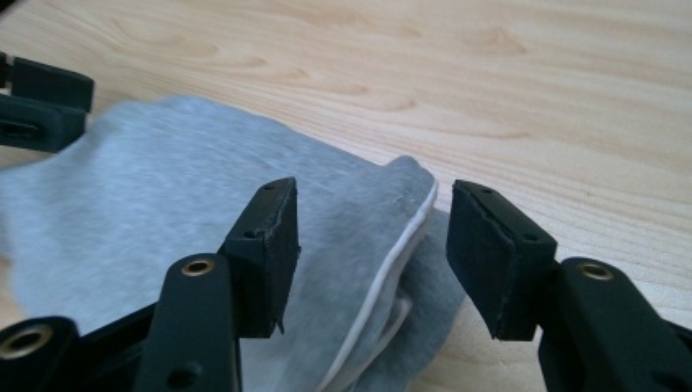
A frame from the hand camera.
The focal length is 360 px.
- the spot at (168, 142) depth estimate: 199 mm
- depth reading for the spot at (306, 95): 235 mm
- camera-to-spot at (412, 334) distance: 147 mm
